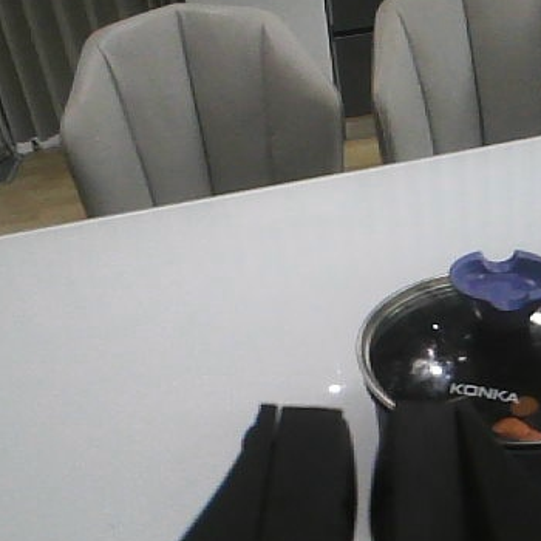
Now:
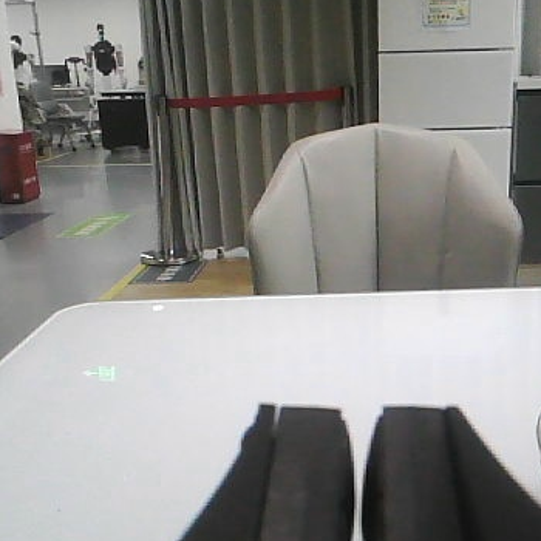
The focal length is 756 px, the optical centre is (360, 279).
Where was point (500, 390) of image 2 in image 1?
[332, 286]
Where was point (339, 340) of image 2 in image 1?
[176, 259]
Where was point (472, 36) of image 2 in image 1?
out of view
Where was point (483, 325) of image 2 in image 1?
[312, 220]
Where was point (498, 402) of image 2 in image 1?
[332, 299]
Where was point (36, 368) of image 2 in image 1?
out of view
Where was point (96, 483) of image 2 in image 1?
out of view
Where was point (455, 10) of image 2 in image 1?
out of view
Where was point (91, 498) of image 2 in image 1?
out of view
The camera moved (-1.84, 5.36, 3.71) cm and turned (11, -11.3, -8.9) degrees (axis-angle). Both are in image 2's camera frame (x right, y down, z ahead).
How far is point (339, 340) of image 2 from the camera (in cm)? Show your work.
In image 1: (176, 259)
Lens distortion: small
With the camera's turn undone = (176, 259) rotated by (-11, 11.3, 8.9) degrees = (321, 387)
Parallax in y = 387 − 340 = 47 px
Pixels from centre = 387 − 279 = 108 px
Depth = (focal length × move down − pixels from centre × move ahead) ÷ parallax = (756 × 5.36 − 108 × 3.71) ÷ 47 = (4052.16 − 400.68) ÷ 47 = 3651.48 ÷ 47 = 77.7 cm
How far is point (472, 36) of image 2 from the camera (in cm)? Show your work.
In image 1: out of view, so can't triangulate
Depth by eye ≈ 313.7 cm
